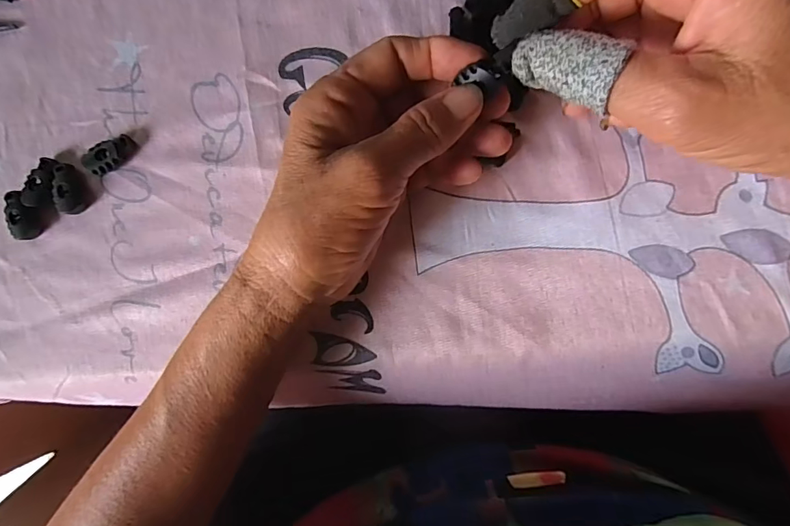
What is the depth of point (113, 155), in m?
0.255
